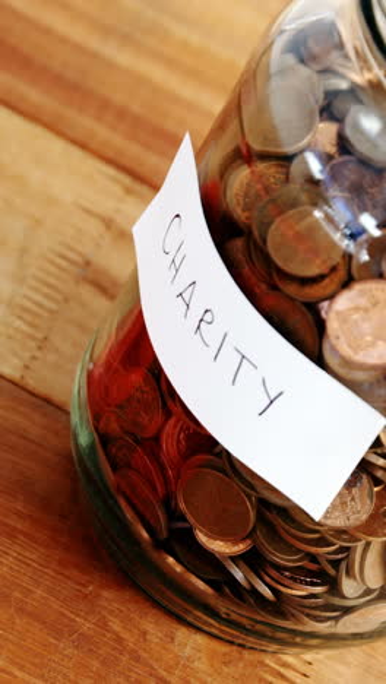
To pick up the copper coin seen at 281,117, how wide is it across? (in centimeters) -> 2.1 cm
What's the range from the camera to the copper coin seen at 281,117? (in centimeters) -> 40.0 cm
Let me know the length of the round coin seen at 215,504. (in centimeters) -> 2.3 cm
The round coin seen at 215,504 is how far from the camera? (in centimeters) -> 43.3 cm
